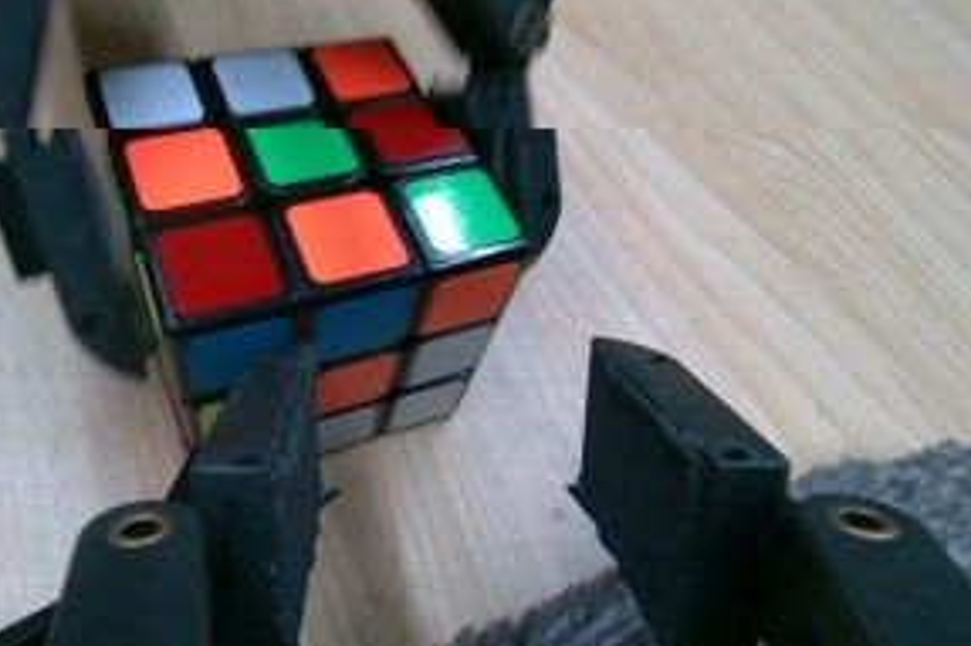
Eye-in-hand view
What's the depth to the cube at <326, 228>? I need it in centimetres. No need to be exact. 11 cm.
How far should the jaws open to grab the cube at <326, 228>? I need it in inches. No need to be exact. 2 in.
